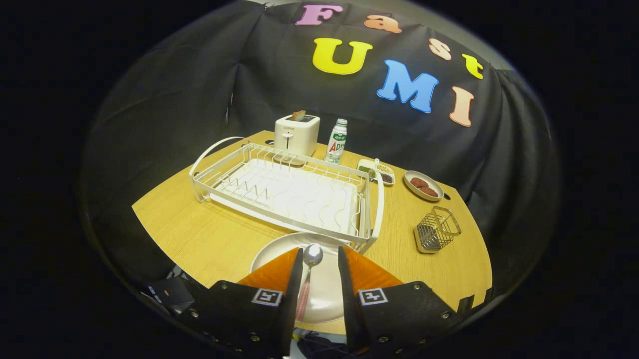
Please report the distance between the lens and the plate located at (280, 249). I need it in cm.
About 25.4 cm.

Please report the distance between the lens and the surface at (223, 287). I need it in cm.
About 6.0 cm.

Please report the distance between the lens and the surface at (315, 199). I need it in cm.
About 40.4 cm.

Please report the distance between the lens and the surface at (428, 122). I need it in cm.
About 71.7 cm.

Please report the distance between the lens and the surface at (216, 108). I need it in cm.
About 68.7 cm.

